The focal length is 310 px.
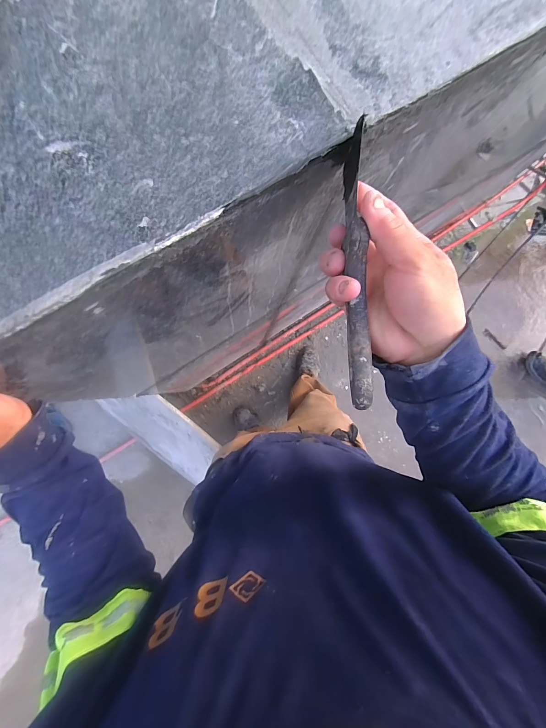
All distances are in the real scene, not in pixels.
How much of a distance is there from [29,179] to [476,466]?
1.286 ft

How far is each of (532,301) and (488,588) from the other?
5.753ft

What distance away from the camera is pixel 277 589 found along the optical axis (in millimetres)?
225

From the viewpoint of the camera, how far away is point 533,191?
1.542 metres

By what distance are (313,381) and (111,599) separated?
93.0 cm

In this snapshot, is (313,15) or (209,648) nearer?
(209,648)

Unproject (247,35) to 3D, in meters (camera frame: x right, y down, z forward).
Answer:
(-0.018, -0.237, 0.222)

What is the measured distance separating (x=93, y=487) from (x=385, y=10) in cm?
49.1

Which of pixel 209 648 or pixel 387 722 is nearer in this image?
pixel 387 722

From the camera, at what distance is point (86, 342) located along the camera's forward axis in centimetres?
27.5

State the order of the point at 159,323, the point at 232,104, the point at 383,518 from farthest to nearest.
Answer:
the point at 159,323
the point at 383,518
the point at 232,104

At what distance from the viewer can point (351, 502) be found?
0.944ft

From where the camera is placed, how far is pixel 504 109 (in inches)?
52.98

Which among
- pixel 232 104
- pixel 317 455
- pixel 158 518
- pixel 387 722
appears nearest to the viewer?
pixel 387 722

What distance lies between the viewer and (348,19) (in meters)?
0.231

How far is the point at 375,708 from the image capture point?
0.462 feet

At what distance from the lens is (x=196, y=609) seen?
22.8 cm

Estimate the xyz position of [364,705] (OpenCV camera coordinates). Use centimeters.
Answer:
(4.2, 15.9, 14.3)

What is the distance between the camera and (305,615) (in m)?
0.197

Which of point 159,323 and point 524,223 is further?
point 524,223

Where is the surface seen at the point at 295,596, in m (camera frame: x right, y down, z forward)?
(0.016, 0.163, 0.215)

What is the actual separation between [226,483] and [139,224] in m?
0.369

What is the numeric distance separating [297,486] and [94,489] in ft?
0.708
